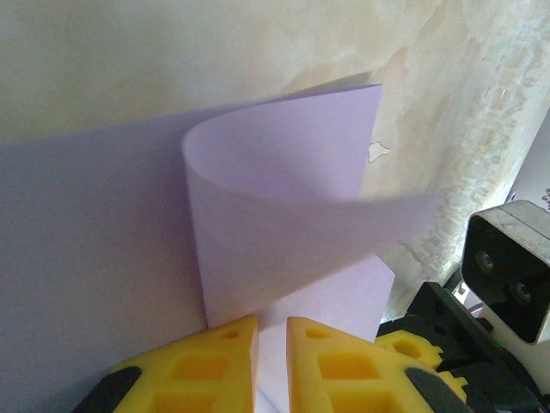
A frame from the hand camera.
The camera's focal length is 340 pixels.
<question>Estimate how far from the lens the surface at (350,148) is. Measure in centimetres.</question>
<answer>9.6 centimetres</answer>
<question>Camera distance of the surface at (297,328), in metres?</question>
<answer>0.082 metres</answer>
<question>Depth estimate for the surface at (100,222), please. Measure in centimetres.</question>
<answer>5.1 centimetres</answer>
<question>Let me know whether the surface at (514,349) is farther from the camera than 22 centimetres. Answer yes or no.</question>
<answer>no</answer>
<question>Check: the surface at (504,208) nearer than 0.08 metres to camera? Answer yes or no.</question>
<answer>no</answer>
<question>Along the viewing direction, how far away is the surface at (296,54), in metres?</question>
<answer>0.066 metres</answer>
